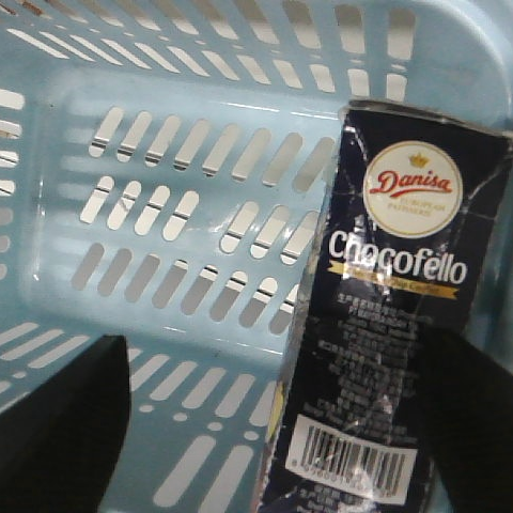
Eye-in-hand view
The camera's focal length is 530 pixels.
> Please report the left/right offset of the cookie box seen at column 400, row 322 from the gripper. No need to be exact. Write numbers in words.
right thirty millimetres
> The cookie box seen at column 400, row 322: how far in front of the fingers, along the direction the hand points? No need to be exact. Write numbers in words.
six millimetres
> Estimate the vertical offset, in the gripper's frame, from the end-effector axis to the cookie box seen at column 400, row 322. No need to be exact. Write numbers in words.
up nine millimetres
